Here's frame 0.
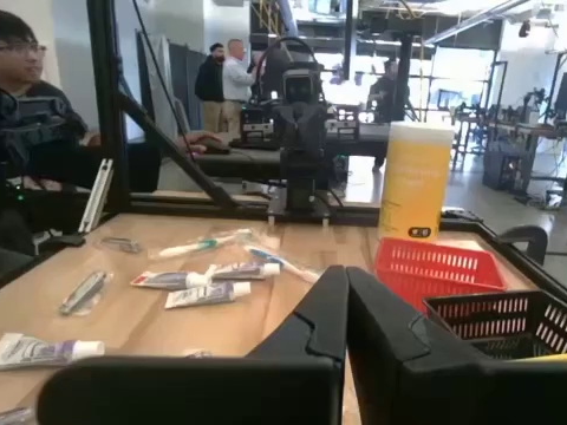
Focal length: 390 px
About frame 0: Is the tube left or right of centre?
left
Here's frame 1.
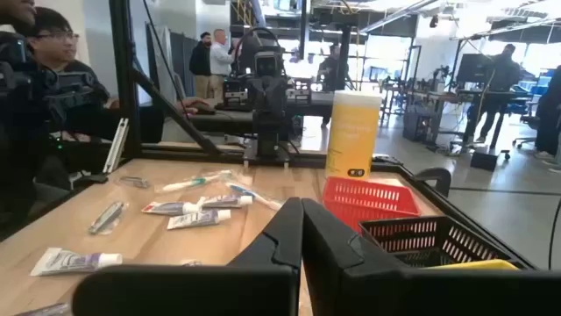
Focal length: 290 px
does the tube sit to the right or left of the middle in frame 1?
left
